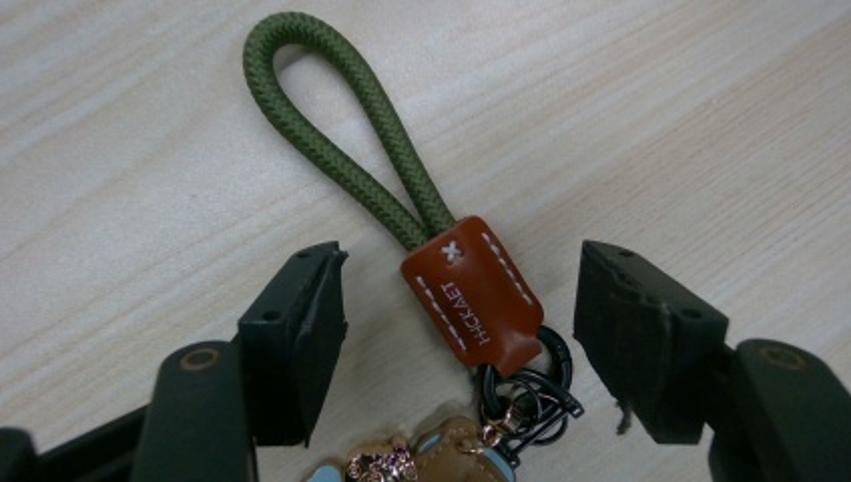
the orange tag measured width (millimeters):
23
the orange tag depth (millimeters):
103
